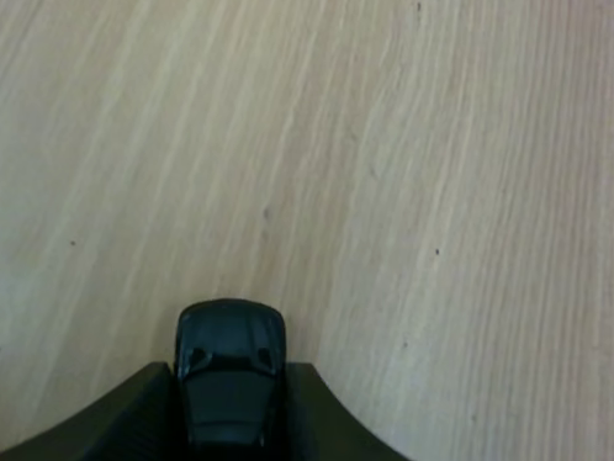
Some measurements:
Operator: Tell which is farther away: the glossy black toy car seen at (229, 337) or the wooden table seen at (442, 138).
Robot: the wooden table
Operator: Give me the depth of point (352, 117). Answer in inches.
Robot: 5.9in
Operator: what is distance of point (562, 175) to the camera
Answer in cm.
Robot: 16.1cm
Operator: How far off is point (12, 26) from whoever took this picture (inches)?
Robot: 5.4in
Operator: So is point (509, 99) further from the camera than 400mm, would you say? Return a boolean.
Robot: false
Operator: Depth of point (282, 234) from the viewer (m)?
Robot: 0.137m
